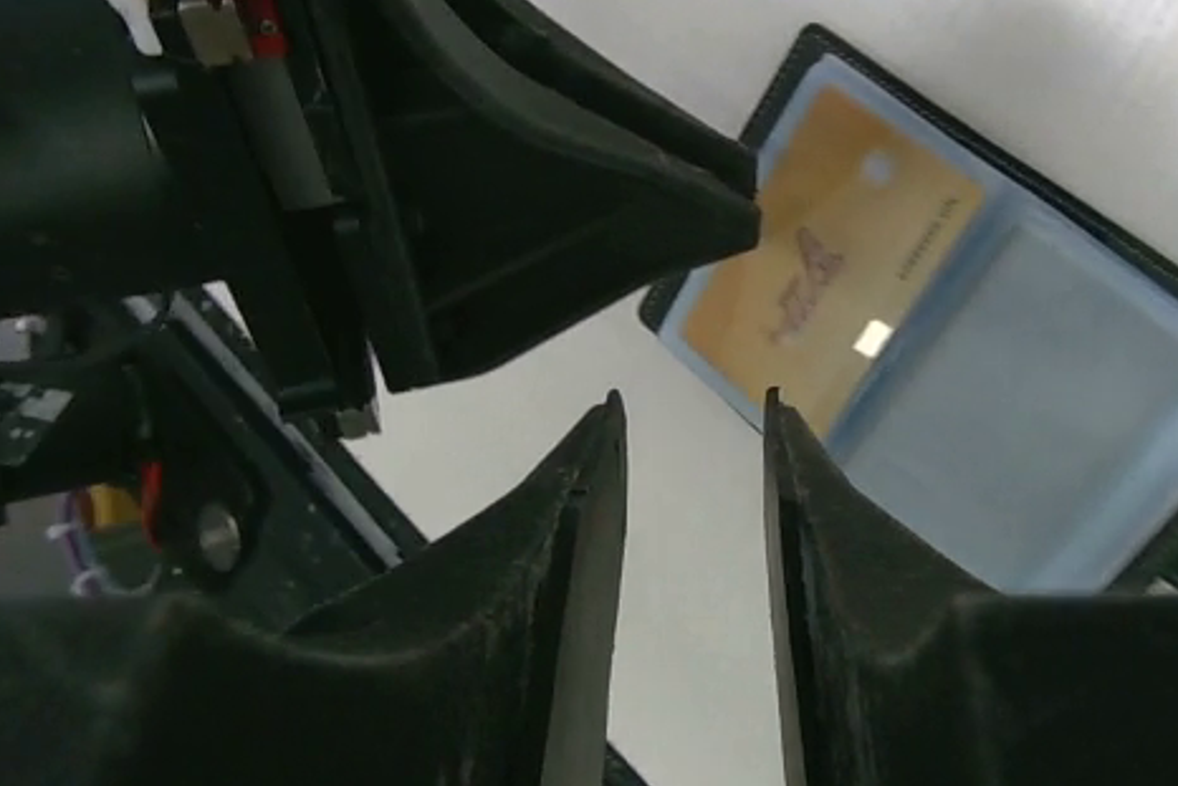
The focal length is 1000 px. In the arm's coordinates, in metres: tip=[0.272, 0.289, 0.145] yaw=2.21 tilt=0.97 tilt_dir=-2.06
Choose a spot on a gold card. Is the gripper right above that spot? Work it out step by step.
Gold card: at (865, 213)
Going straight down, the gripper lands at: (956, 359)
Error right in the image ≈ -0.024 m
Error up in the image ≈ 0.038 m
Image right, in the arm's axes = (cos(yaw), sin(yaw)) = (cos(2.21), sin(2.21)) = (-0.597, 0.803)
Image up, in the arm's axes = (-sin(yaw), cos(yaw)) = (-0.803, -0.597)
Move = error right × image right + error up × image up = -0.024 × (-0.597, 0.803) + 0.038 × (-0.803, -0.597) = (-0.016, -0.042) m
New position = tip + move = (0.272, 0.289) + (-0.016, -0.042) = (0.256, 0.247) m
Length of the move = √((-0.016)² + (-0.042)²) = 0.045 m
Lined up (within 0.02 m)? 0.045 ≥ 0.02, so no
